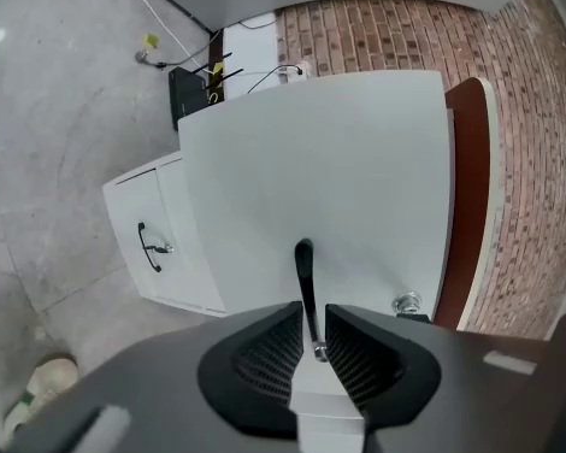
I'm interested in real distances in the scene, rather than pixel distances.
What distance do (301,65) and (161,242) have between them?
2.927 feet

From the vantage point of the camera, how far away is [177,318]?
0.626 m

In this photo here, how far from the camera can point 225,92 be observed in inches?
30.17

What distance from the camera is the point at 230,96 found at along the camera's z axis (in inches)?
30.34

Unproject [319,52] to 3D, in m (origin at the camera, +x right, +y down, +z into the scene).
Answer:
(0.133, -0.791, 0.615)

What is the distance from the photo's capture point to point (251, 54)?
0.691 meters

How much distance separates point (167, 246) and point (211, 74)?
86.6 cm

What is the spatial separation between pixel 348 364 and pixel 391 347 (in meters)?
0.038

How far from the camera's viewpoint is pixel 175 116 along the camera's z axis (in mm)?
622

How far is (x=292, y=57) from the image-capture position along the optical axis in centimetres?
66.1

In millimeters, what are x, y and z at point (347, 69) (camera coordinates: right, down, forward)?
(257, -698, 608)

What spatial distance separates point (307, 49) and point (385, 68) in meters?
0.369

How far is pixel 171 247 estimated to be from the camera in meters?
0.434

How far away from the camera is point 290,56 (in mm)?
661
